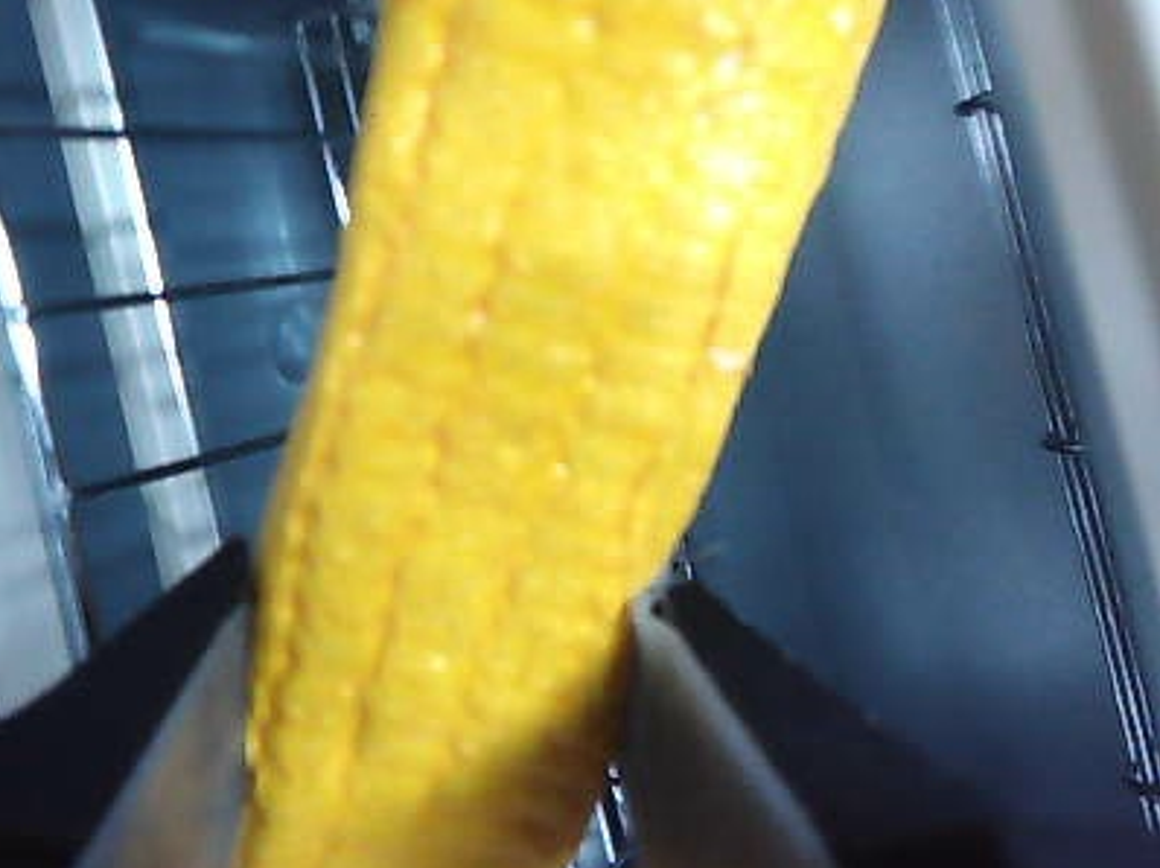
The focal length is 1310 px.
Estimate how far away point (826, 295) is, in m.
0.358
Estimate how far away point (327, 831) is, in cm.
11.4
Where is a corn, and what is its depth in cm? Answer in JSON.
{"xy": [569, 292], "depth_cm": 10.0}
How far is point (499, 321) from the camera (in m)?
0.101
